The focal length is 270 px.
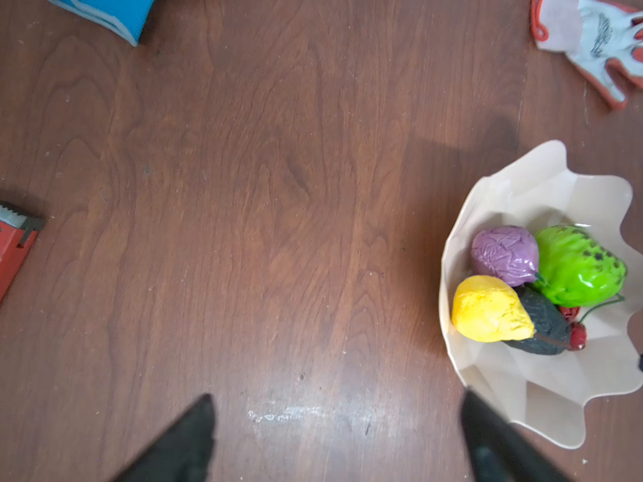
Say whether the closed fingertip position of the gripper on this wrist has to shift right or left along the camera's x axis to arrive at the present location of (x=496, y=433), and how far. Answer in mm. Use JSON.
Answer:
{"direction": "right", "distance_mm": 40}

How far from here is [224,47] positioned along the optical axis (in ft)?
0.823

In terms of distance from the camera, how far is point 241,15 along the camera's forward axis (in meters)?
0.255

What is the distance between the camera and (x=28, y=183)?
0.219 m

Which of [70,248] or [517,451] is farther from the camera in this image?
[70,248]

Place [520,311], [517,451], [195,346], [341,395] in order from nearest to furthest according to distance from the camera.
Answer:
1. [517,451]
2. [520,311]
3. [195,346]
4. [341,395]

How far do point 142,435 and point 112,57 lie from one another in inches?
11.21

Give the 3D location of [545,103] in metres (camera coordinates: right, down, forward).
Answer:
(0.282, -0.162, 0.322)

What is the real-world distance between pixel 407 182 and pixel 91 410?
327 millimetres

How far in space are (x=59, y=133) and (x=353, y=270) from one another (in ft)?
0.842

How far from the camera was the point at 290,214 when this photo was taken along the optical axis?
25.4cm

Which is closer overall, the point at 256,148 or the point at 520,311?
the point at 520,311

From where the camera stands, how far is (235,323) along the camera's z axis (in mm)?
240

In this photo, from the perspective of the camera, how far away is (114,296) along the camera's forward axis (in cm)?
22.5

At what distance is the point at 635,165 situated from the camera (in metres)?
0.344

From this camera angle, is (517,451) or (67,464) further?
(67,464)

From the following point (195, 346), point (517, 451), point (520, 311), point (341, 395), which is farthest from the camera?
point (341, 395)

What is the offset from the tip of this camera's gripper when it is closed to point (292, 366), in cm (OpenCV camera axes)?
(-3.3, 5.5, 15.3)

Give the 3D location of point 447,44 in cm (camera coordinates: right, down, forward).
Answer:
(14.2, -20.7, 29.9)

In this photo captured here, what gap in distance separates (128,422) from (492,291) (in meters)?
0.310

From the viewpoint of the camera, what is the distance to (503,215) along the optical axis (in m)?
0.281

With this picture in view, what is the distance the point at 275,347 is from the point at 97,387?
135 mm

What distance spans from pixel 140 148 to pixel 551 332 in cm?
38.8

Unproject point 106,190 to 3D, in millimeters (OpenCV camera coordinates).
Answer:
(-169, -37, 228)

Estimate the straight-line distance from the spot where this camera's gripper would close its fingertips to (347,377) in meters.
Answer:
0.177

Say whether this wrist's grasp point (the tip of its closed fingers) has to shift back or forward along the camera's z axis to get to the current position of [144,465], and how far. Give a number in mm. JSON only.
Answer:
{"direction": "back", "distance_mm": 27}

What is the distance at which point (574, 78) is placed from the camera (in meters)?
0.333
